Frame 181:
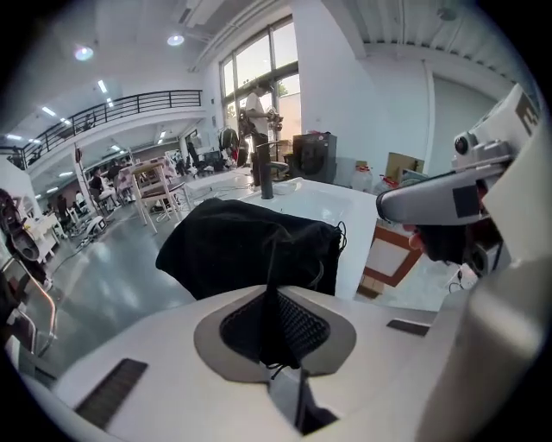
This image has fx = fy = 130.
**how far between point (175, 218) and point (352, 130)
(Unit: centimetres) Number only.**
308

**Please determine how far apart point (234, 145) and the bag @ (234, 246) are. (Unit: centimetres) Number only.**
461

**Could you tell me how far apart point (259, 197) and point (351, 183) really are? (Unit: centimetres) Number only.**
172

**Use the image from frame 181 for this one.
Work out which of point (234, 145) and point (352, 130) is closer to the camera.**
point (352, 130)

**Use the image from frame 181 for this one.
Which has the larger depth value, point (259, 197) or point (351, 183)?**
point (351, 183)

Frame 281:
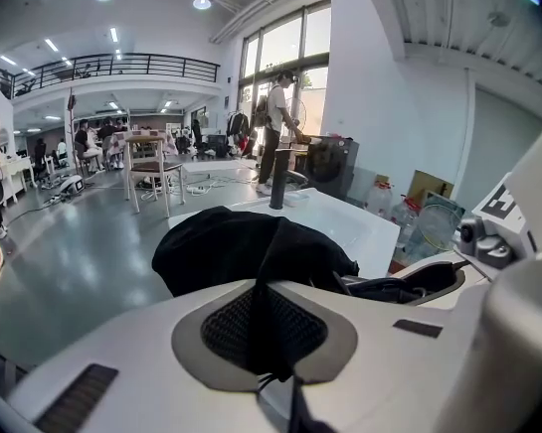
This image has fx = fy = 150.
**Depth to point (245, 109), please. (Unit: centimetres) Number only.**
414

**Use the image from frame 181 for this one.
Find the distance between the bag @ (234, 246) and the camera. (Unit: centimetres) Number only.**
14

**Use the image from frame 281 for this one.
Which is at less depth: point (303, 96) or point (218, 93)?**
point (303, 96)

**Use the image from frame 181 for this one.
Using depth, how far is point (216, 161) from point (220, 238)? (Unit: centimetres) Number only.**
550

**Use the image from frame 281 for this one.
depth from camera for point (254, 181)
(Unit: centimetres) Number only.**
244

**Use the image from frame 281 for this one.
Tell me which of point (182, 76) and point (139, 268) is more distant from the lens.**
point (182, 76)

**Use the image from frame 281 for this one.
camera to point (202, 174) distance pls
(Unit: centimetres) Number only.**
245

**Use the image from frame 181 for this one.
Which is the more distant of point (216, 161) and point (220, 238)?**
point (216, 161)

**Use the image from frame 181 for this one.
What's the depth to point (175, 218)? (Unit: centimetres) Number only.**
140

